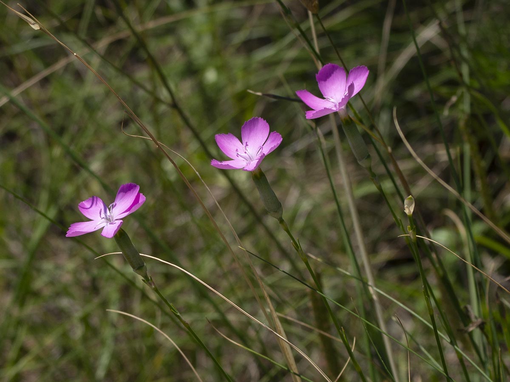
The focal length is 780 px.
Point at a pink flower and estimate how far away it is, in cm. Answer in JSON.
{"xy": [108, 213], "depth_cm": 24.3}
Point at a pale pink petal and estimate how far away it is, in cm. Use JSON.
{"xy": [84, 227], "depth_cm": 23.8}
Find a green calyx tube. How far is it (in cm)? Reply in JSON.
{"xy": [131, 254], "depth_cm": 24.0}
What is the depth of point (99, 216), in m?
0.24
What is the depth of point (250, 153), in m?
0.24
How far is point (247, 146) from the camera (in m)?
0.24
